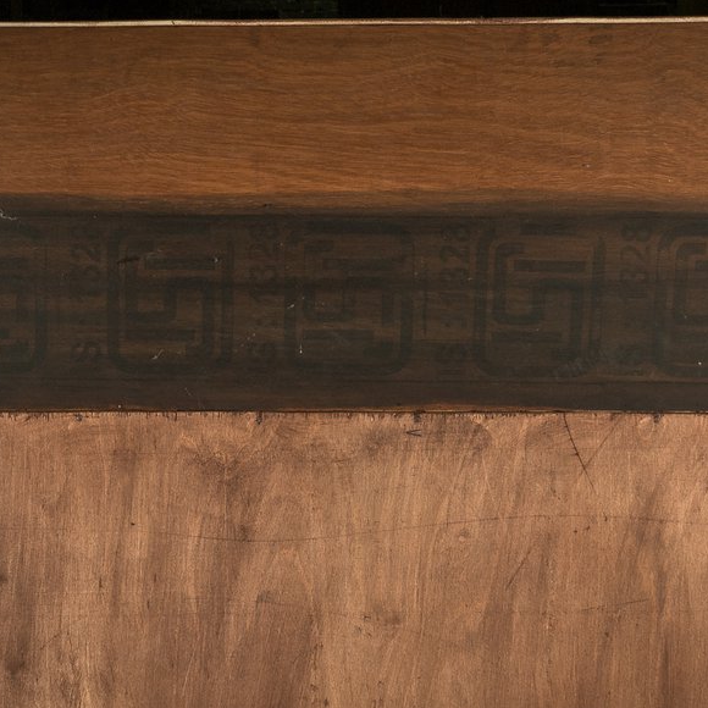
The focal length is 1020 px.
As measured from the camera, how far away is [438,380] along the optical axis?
4.40 feet

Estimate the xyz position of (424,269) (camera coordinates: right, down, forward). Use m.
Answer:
(0.09, -0.11, 1.31)

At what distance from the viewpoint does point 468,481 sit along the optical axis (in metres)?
1.35

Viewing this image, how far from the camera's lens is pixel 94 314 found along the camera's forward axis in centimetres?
133

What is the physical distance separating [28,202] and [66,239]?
2.6 inches

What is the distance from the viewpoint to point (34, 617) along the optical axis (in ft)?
4.49

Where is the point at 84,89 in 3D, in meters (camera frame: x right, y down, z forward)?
(-0.34, -0.33, 1.28)

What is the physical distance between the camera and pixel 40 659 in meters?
1.37

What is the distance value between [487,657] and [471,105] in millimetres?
718

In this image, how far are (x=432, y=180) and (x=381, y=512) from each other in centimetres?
44

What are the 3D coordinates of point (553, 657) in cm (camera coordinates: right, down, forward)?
(26, 40, 136)

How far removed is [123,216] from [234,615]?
541 millimetres

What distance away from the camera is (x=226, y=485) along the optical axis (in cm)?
135

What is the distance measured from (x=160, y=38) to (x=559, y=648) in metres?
0.94

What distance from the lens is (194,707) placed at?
4.52 ft

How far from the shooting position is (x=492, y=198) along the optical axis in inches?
51.0

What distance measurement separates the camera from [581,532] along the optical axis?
4.42 feet

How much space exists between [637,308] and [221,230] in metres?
0.55
